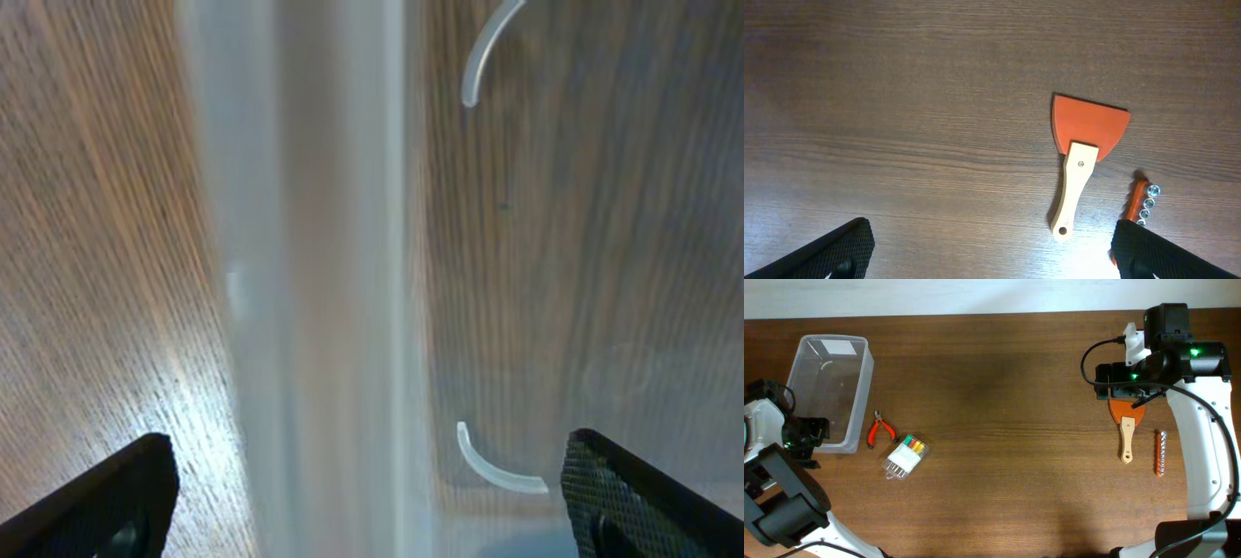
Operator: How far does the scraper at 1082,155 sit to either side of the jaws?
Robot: 11cm right
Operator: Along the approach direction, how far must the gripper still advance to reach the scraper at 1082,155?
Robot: 20cm
